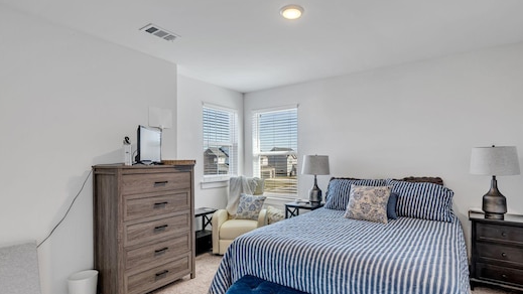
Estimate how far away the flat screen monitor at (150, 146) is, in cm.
293.8
